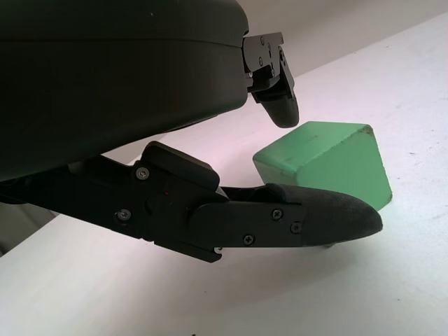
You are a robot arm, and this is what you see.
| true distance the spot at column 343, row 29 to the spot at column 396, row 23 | 76 mm |
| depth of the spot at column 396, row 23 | 417 mm |
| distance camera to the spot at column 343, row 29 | 455 mm |
